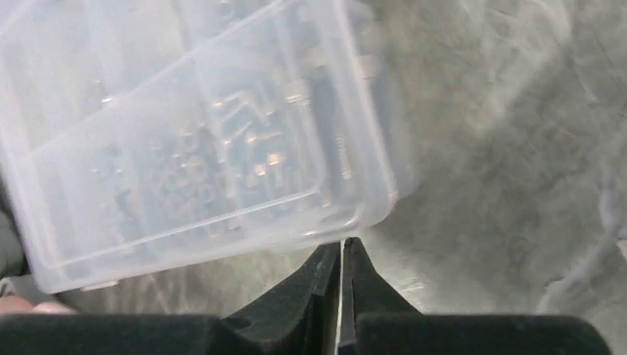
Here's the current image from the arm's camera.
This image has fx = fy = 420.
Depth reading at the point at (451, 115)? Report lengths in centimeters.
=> 13.6 cm.
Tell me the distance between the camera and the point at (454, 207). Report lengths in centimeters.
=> 14.0 cm.
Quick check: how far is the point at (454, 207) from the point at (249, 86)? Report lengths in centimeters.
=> 9.4 cm.
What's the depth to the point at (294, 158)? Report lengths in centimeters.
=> 16.5 cm.
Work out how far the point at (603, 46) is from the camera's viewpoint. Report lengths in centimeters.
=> 10.9 cm.
